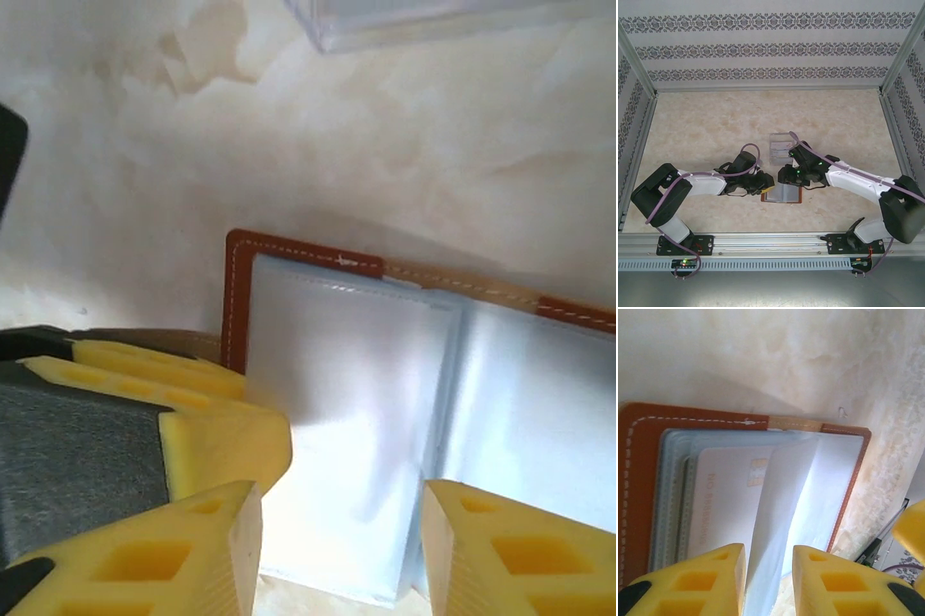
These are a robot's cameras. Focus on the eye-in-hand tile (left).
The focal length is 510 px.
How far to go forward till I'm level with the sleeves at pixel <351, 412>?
~2.2 in
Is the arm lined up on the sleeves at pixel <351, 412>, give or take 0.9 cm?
No
